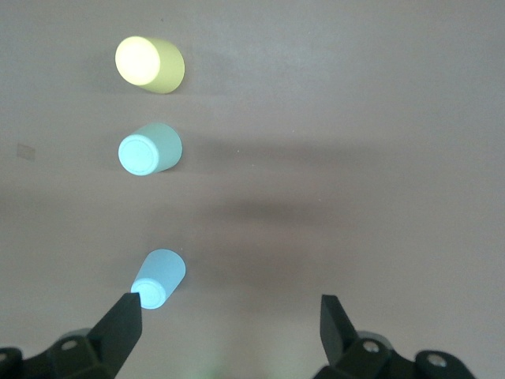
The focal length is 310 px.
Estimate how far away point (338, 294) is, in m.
0.556
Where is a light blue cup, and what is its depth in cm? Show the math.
Pixel: (151, 150)
Edges: (139, 128), (160, 171)
Span in pixels = sqrt((160 - 139)^2 + (171 - 128)^2) = 48 px
Physical span: about 6.5 cm
Distance from the camera = focal length * physical span / span in pixels = 310 * 6.5 / 48 = 42.0 cm
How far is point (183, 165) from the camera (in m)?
0.496
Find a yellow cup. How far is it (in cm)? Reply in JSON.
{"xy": [150, 63], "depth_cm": 37.4}
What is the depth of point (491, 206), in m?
0.493
